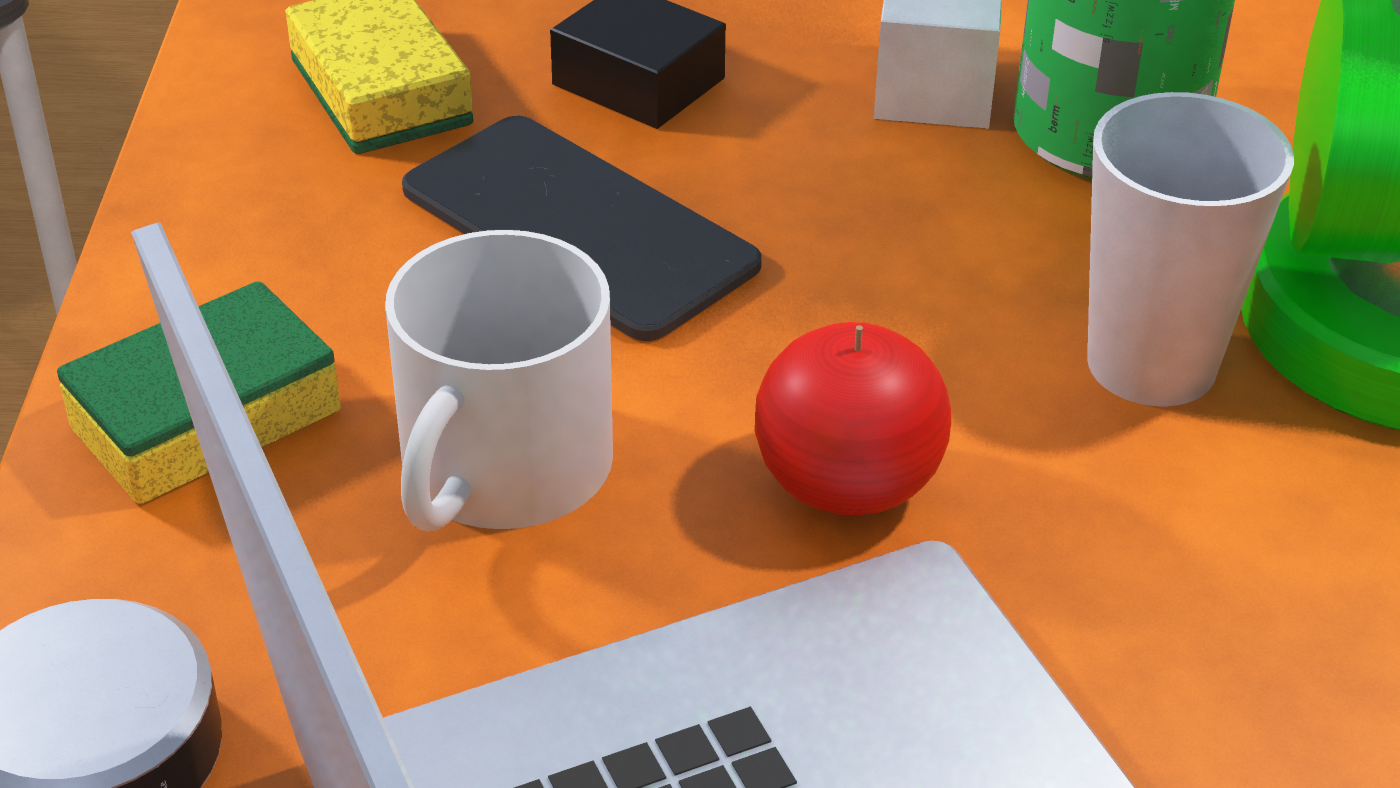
Where along the depth axis is the sponge at (150, 406), counting from the camera? Answer in a sentence.
It's roughly 82.3 centimetres from the lens.
Roughly how far is the surface at (805, 470) from the mug at (500, 414) in the actual scene? Tell me briefly.
Somewhere around 11.1 centimetres.
Could you estimate how far the mug at (500, 414) is from the camera? Tell me briefly.
Close to 78.3 centimetres.
How far does the camera sit from the box at (638, 56)? Answer in a sentence.
I'd estimate 100.7 centimetres.
How far is the surface at (1231, 49) beyond the surface at (1022, 465) as seen from the camera? Tell me briefly.
22.6 centimetres farther.
Which one is closer up, the surface at (1264, 21) or the surface at (528, 715)? Answer in a sentence.
The surface at (528, 715) is closer.
How much distance lies between the box at (638, 56) and the surface at (1022, 465), point to point? Tell me briefly.
Roughly 28.4 centimetres in a straight line.
